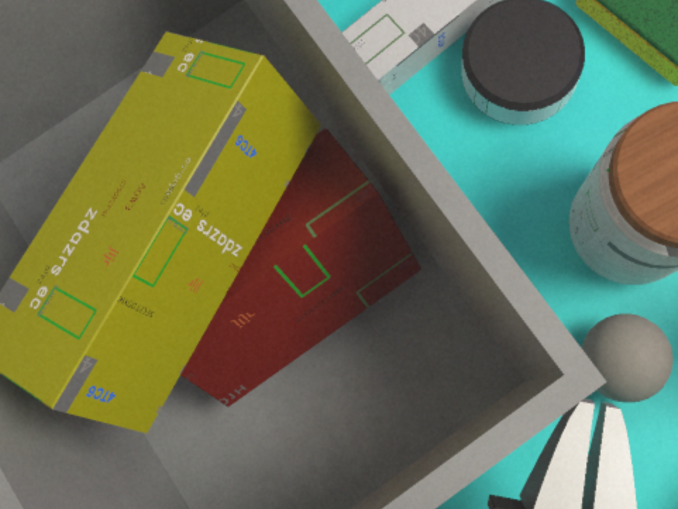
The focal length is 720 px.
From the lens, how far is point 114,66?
0.54 meters

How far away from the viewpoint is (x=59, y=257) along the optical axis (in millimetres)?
367

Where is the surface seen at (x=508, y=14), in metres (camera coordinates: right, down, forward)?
(0.118, -0.167, 0.493)

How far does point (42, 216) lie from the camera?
21.63 inches

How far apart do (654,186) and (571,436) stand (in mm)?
137

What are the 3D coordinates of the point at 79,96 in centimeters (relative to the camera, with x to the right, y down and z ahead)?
(-18.8, -11.6, 54.9)

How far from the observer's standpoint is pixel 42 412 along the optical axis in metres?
0.41

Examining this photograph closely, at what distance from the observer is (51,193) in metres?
0.55

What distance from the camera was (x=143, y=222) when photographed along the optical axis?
0.35 m

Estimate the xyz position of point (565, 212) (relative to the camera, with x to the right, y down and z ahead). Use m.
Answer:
(0.161, -0.030, 0.495)

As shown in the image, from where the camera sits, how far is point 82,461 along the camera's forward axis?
411 mm

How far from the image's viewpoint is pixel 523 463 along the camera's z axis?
0.47 metres

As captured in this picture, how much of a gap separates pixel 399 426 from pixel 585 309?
0.15 metres

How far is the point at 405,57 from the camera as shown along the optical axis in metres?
0.50
